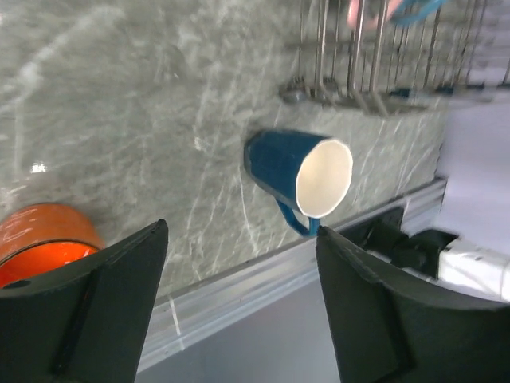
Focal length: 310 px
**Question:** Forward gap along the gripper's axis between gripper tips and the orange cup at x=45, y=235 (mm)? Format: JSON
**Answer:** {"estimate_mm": 33}

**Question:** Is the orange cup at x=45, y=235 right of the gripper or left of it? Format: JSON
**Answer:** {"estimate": "left"}

